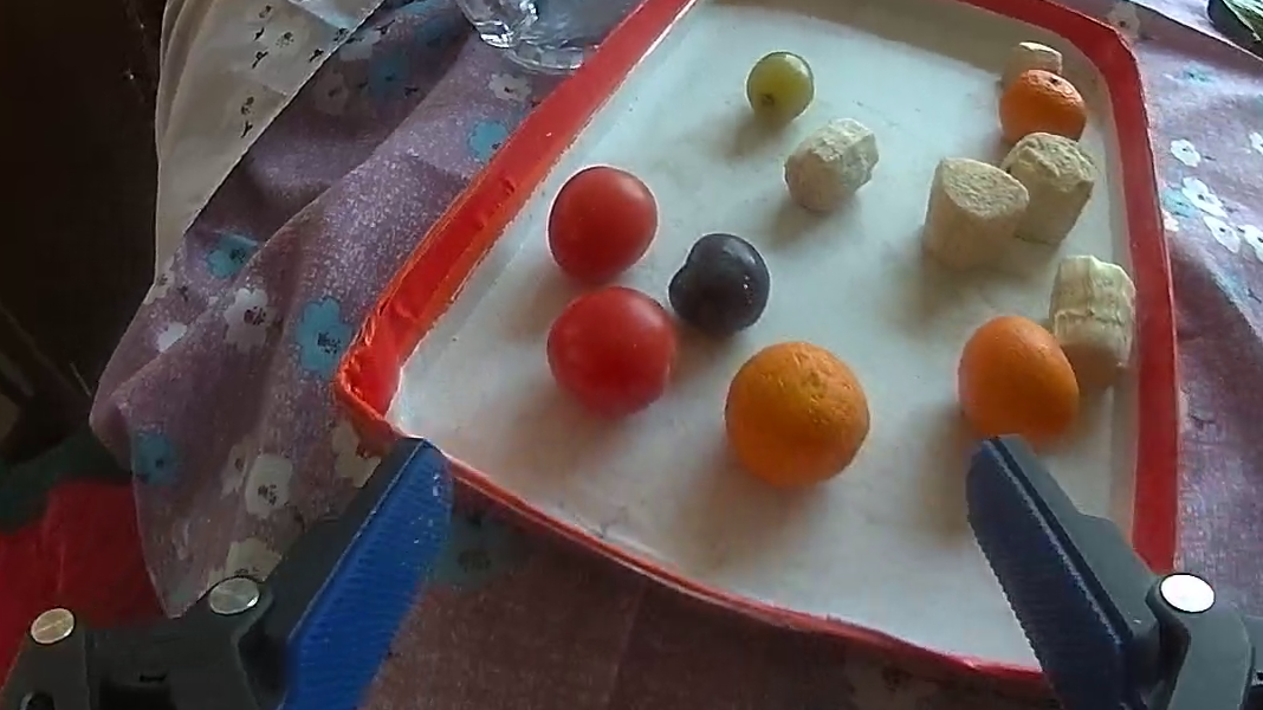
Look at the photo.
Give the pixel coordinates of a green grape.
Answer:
(781, 83)
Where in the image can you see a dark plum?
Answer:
(719, 283)
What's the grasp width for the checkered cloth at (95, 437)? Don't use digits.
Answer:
not found
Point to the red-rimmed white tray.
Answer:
(1141, 198)
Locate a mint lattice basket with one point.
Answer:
not in the image
